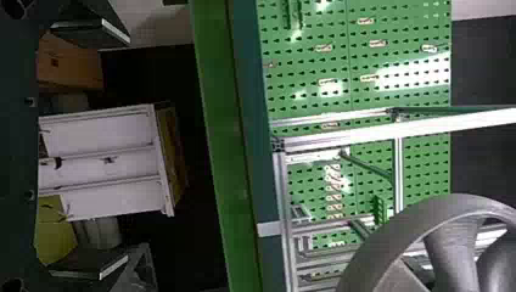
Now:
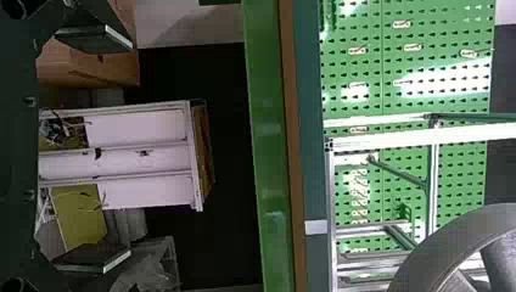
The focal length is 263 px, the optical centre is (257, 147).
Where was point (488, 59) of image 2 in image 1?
[447, 53]
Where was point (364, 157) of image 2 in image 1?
[336, 152]
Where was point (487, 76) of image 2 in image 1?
[447, 69]
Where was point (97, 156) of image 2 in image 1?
[58, 165]
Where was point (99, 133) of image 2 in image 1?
[58, 141]
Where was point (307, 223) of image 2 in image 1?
[259, 225]
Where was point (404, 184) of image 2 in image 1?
[376, 176]
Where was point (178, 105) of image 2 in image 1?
[141, 109]
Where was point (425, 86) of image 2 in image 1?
[391, 81]
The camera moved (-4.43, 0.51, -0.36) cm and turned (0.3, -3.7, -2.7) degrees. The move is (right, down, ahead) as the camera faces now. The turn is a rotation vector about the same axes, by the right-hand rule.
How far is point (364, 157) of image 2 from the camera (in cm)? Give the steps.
Match in image 1: (336, 152)
Lens distortion: small
Corrected for the turn = (336, 152) rotated by (-0.3, 3.7, 2.7) degrees = (355, 158)
Disparity in x = 355 - 364 = -9 px, too small to triangulate
Estimated depth ~ 118.2 cm
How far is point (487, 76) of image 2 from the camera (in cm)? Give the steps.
Match in image 1: (447, 69)
Lens distortion: small
Corrected for the turn = (447, 69) rotated by (-0.3, 3.7, 2.7) degrees = (478, 76)
Disparity in x = 478 - 487 = -9 px, too small to triangulate
Estimated depth ~ 117.8 cm
